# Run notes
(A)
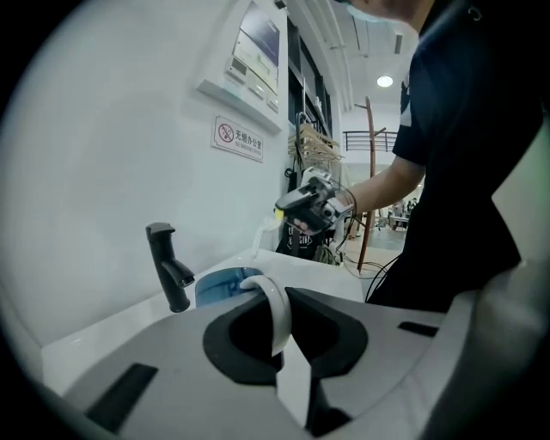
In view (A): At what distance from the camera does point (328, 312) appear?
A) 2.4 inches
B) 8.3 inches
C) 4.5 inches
A)
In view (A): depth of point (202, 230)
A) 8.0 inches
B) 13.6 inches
B)
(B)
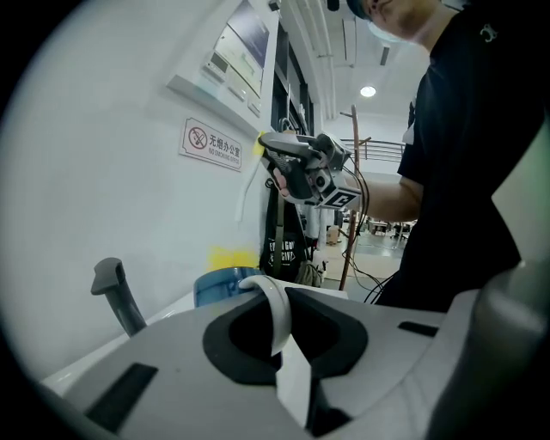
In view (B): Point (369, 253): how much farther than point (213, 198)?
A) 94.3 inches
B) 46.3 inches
A)
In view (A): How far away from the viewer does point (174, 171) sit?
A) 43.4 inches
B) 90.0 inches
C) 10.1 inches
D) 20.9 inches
C)
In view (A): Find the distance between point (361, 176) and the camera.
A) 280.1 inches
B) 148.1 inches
B)
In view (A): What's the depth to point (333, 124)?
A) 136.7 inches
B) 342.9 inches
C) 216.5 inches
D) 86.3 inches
A)
